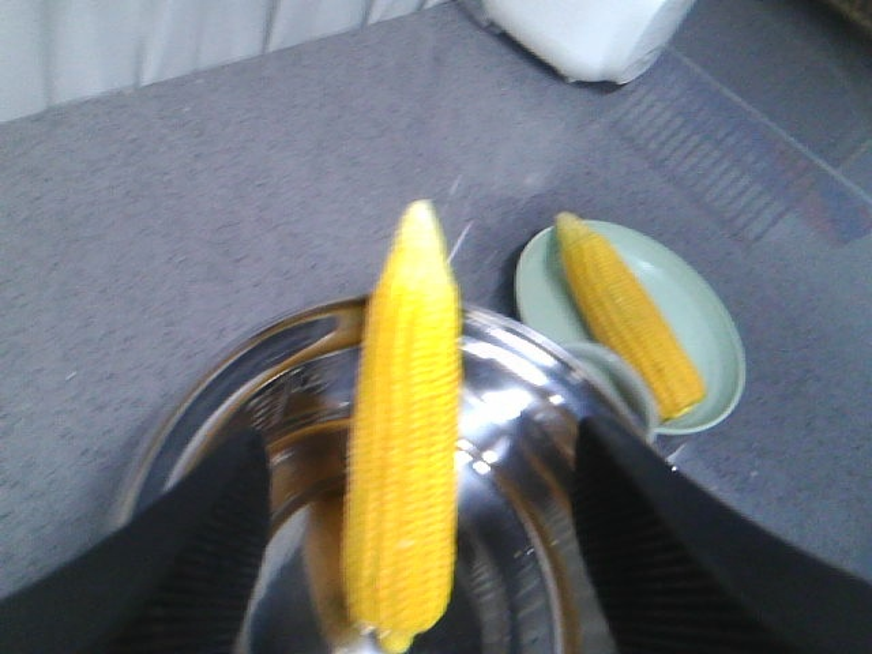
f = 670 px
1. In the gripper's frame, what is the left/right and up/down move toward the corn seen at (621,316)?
15.6 cm right, then 12.6 cm down
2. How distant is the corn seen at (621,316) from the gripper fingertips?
41.5 cm
